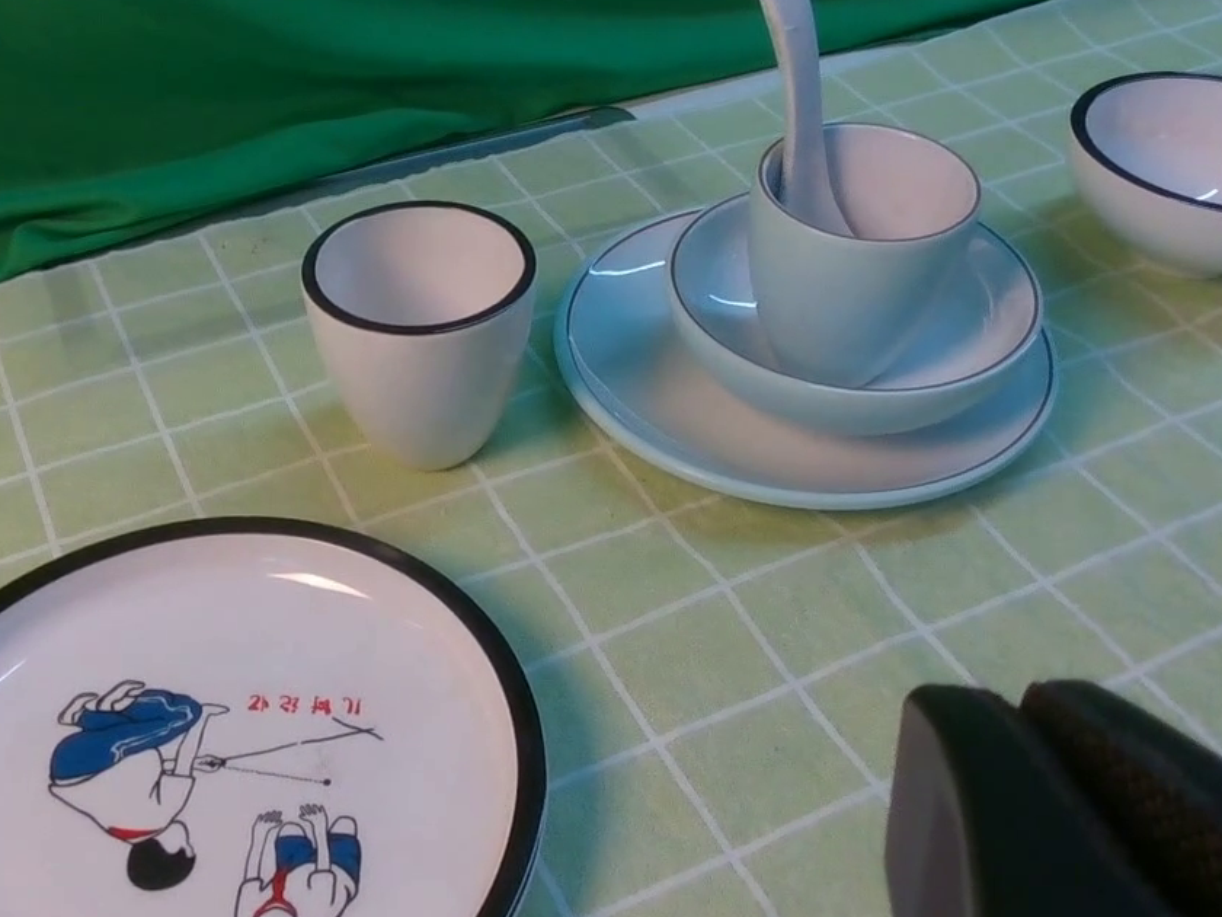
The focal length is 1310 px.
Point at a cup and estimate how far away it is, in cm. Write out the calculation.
Position in the image: (418, 274)
Opposite edges: (418, 201), (418, 467)
Apparent size = 467 - 201 = 266 px
Real size ~ 9.1 cm
Distance = focal length * real size / apparent size = 1310 * 9.1 / 266 = 44.8 cm
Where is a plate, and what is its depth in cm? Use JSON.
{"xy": [198, 757], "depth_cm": 37.1}
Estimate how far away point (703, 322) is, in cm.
46.3
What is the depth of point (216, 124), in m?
0.576
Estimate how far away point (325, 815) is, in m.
0.357
